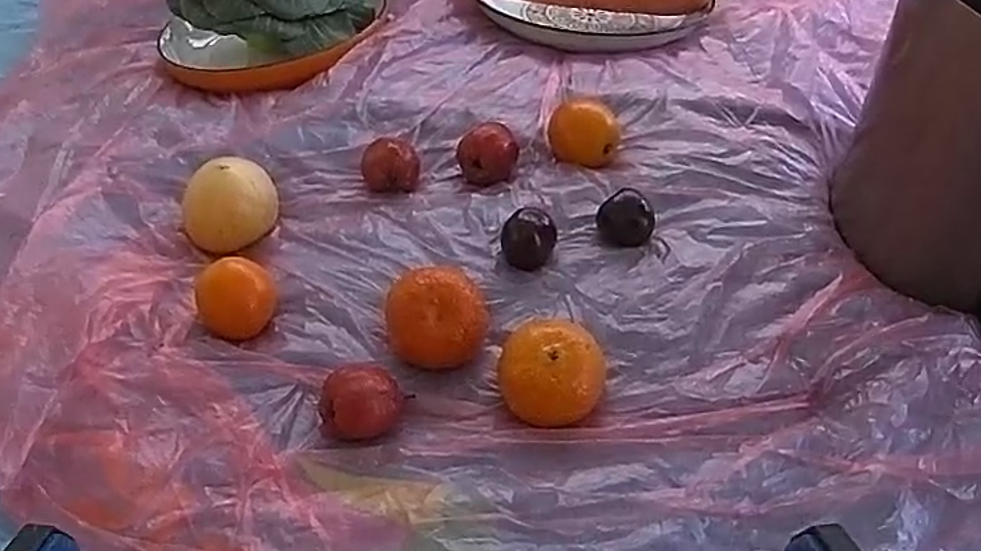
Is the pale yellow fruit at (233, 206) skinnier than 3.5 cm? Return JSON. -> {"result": false}
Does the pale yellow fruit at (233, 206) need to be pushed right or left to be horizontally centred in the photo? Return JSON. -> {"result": "right"}
